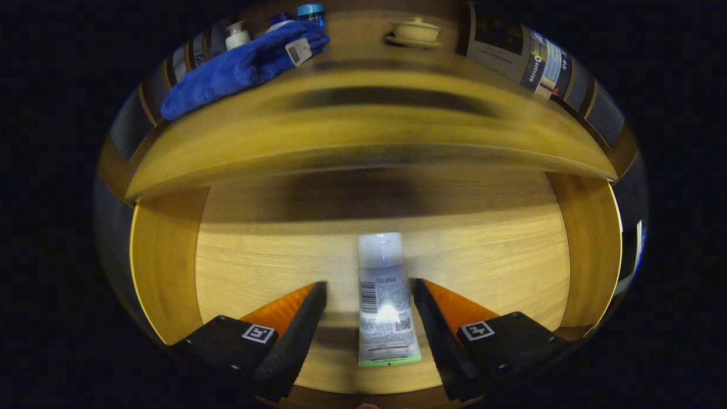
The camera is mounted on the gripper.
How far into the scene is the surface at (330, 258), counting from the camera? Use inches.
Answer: 6.2 inches
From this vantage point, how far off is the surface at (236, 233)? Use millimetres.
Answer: 173 millimetres
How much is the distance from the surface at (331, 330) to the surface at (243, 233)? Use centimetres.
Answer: 14.2 centimetres
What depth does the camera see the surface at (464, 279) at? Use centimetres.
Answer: 13.9 centimetres
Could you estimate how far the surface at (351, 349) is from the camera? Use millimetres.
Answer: 125 millimetres
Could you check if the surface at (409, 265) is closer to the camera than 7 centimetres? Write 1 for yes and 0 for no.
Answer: 0
